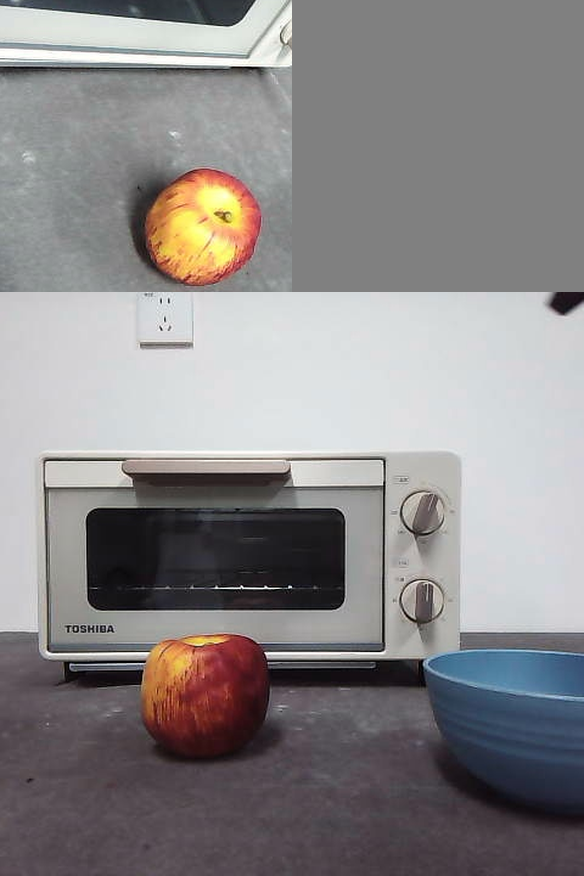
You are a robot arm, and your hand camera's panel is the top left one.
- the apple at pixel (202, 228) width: 79 millimetres
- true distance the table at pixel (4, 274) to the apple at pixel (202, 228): 119 millimetres
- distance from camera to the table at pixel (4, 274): 316 millimetres
